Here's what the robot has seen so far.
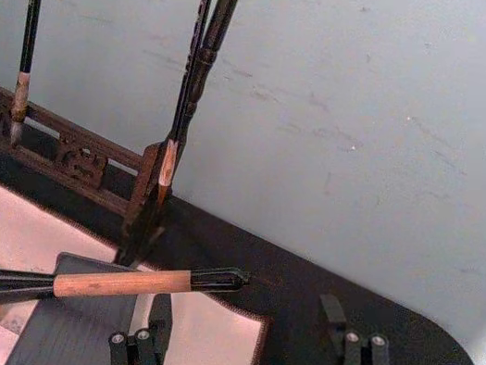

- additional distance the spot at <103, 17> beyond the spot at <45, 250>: 12cm.
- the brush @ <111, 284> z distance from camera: 21cm.
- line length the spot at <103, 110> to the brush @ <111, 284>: 33cm.
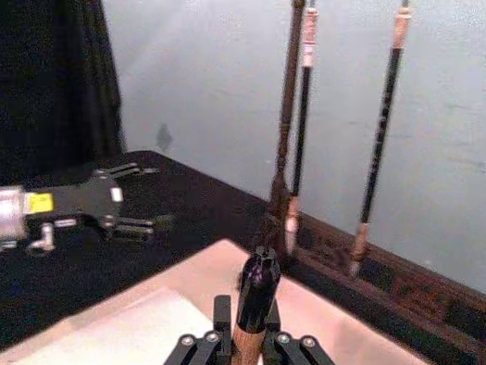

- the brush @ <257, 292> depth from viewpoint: 13cm.
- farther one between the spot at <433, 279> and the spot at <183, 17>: The spot at <183, 17>.
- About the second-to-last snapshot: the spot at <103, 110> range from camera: 48cm.
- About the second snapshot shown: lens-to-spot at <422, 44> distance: 43cm.
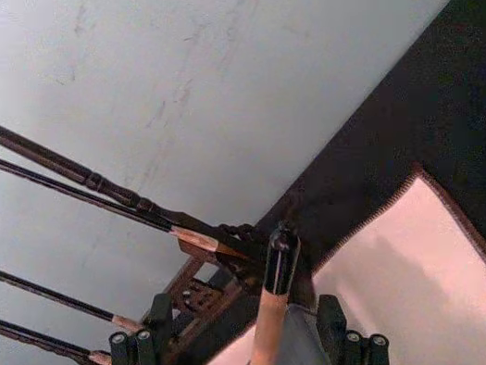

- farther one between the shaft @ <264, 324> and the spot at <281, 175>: The spot at <281, 175>.
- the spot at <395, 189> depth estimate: 29cm.
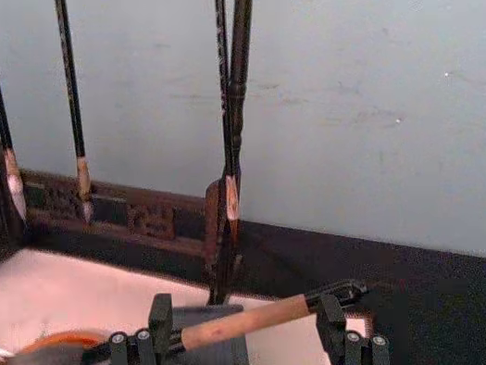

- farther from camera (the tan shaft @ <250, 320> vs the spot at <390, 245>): The spot at <390, 245>.
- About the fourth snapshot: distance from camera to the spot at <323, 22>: 39cm.
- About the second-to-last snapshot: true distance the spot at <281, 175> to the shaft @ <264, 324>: 28cm.
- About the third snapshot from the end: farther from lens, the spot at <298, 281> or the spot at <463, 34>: The spot at <298, 281>.
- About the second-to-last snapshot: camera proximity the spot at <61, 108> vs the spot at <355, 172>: The spot at <355, 172>.
